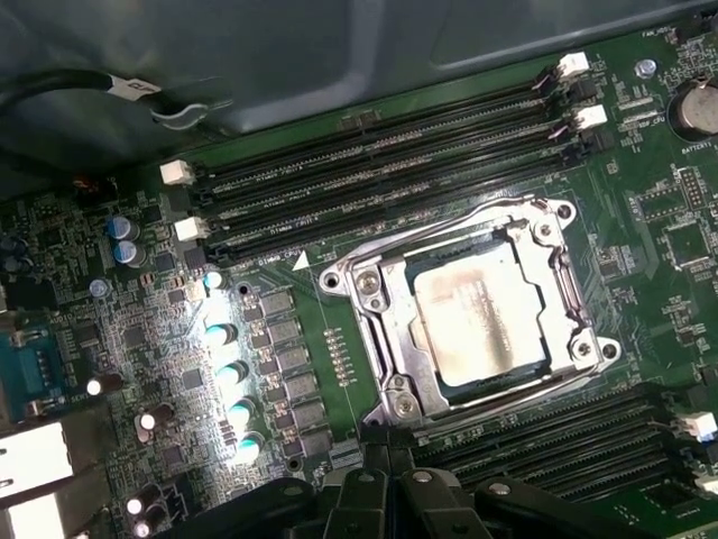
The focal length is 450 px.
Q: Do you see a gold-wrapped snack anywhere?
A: nope
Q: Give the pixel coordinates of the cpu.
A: (x=485, y=318)
